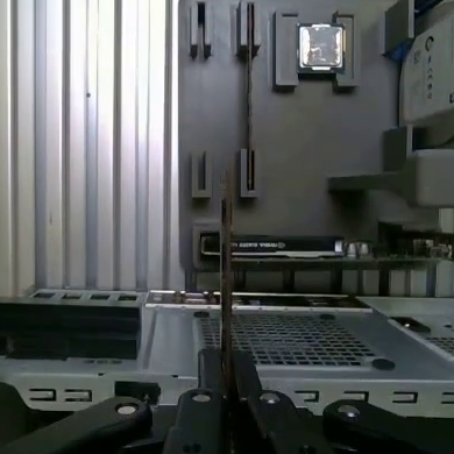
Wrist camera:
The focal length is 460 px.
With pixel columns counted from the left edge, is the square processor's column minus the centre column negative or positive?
Positive
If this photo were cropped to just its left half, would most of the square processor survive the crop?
No
